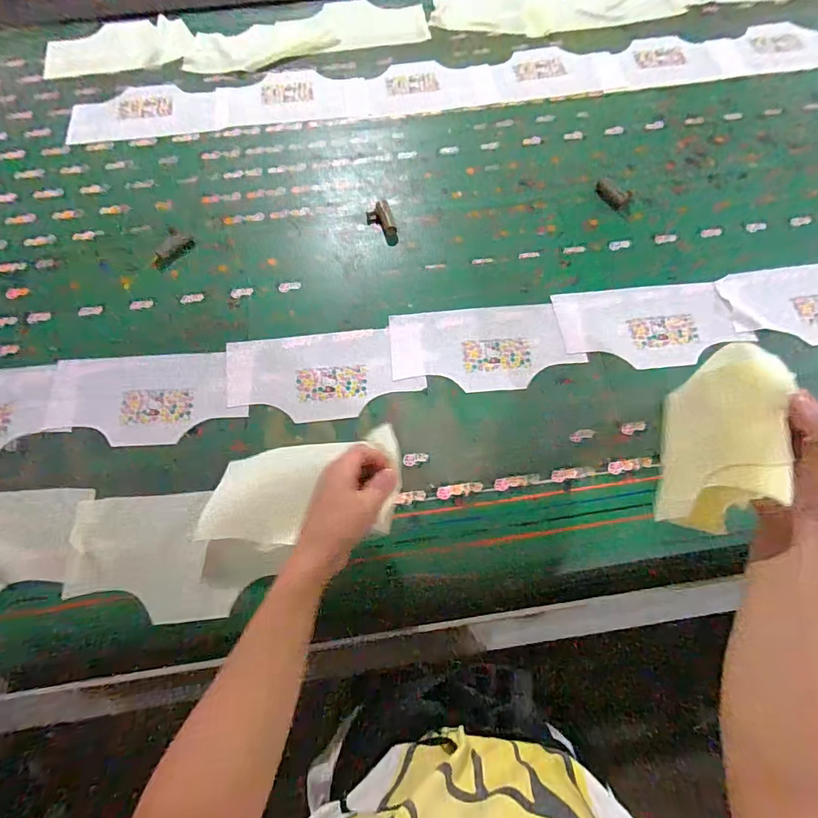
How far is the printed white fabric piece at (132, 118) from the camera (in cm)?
87.1
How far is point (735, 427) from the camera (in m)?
0.45
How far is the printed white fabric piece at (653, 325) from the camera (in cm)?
70.1
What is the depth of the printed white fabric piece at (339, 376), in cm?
67.7
